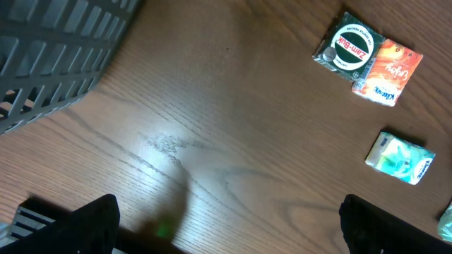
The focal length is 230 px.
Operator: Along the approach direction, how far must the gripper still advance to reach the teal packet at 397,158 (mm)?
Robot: 196
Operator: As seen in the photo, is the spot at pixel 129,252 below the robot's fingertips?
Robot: yes
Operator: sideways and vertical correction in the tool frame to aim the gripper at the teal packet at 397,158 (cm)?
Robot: right 23.8 / down 10.6
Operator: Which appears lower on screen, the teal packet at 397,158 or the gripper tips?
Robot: the gripper tips
